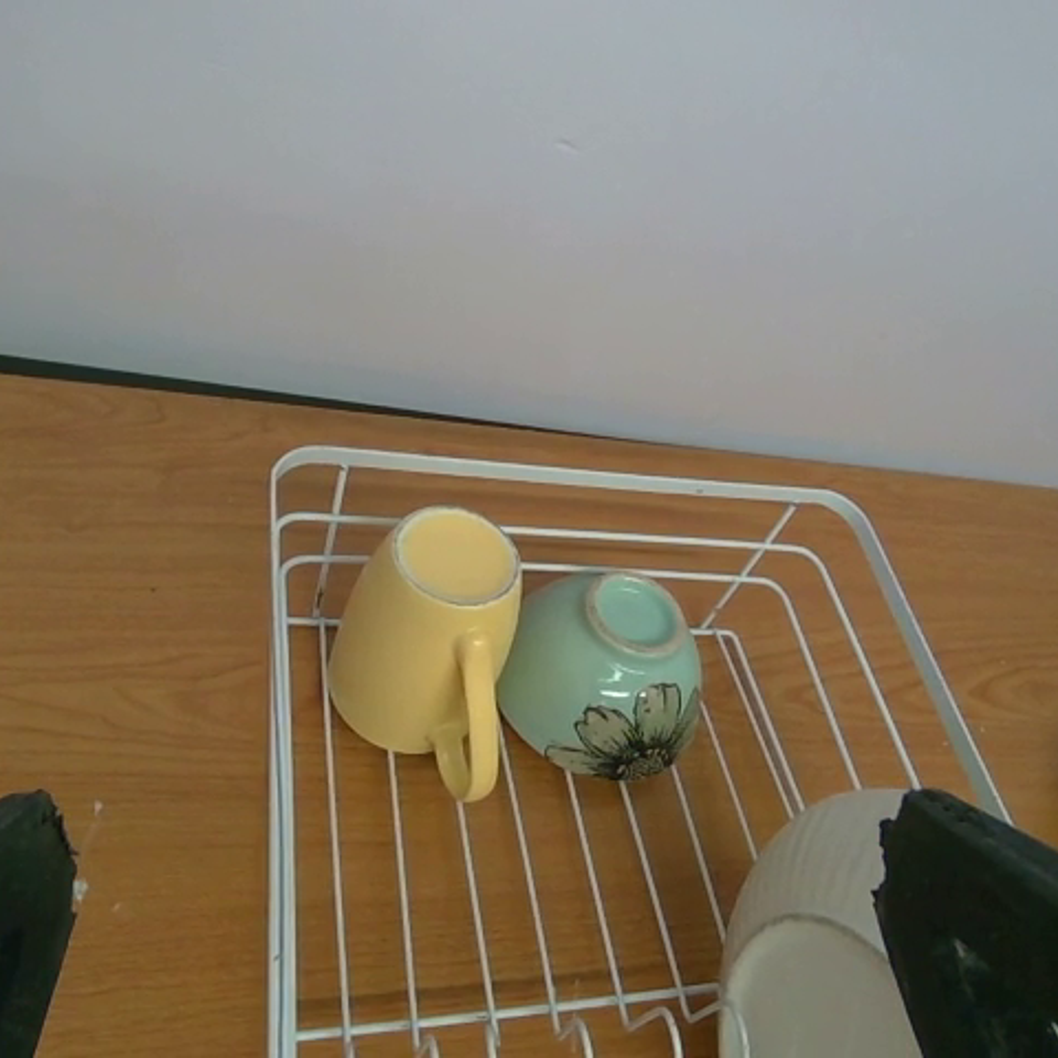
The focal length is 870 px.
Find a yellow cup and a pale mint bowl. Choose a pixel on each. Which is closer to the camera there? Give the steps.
Yellow cup: pixel (424, 640), depth: about 35.9 cm
Pale mint bowl: pixel (600, 682), depth: about 42.0 cm
Compare the depths: 35.9 < 42.0
Closer: yellow cup
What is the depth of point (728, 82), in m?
0.419
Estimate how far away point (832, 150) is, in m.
0.454
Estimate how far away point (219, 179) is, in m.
0.441
